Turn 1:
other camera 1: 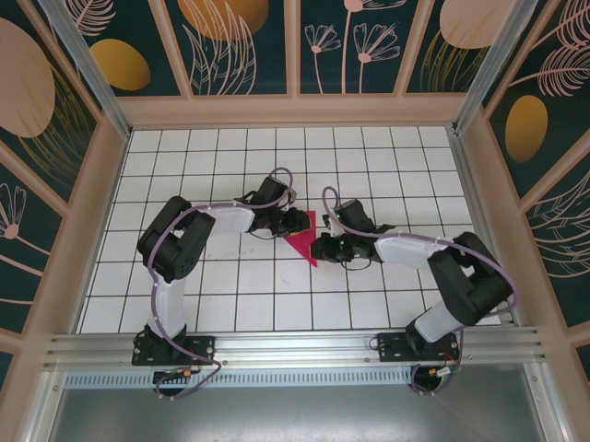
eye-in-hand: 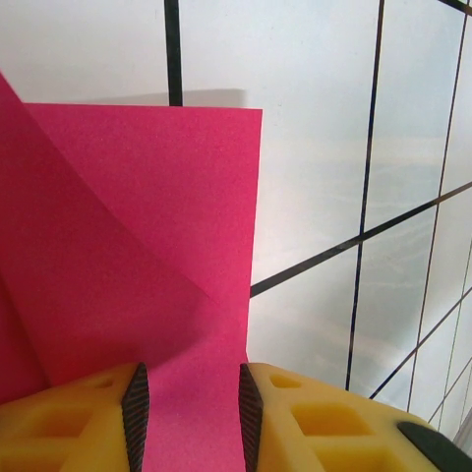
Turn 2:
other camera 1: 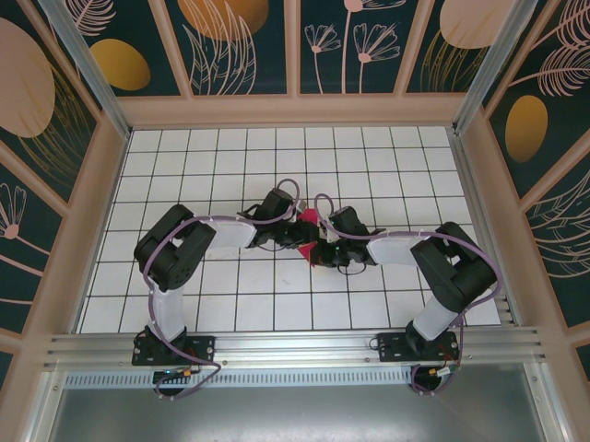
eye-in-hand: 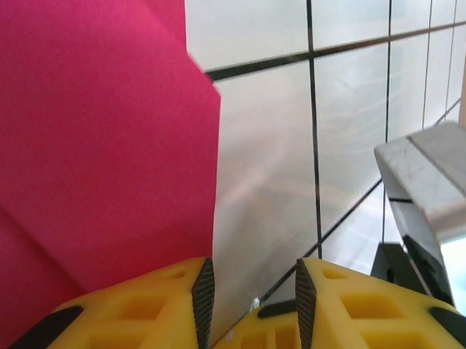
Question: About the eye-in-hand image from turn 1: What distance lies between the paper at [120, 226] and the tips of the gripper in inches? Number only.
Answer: 1.6

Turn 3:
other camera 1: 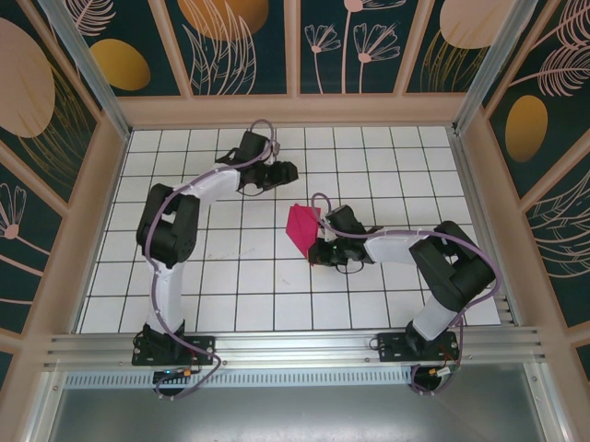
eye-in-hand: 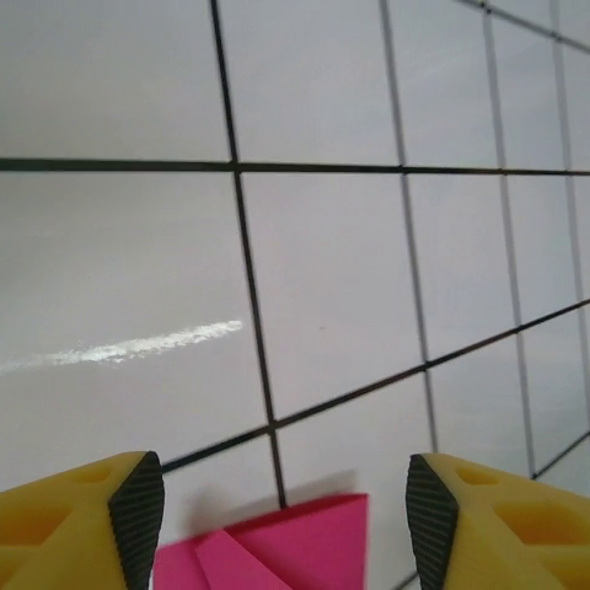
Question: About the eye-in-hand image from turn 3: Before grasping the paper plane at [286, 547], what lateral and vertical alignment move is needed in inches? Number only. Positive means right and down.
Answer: (0.1, 3.8)

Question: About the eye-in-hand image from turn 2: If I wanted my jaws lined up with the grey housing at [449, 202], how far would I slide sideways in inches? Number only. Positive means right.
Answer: 1.6

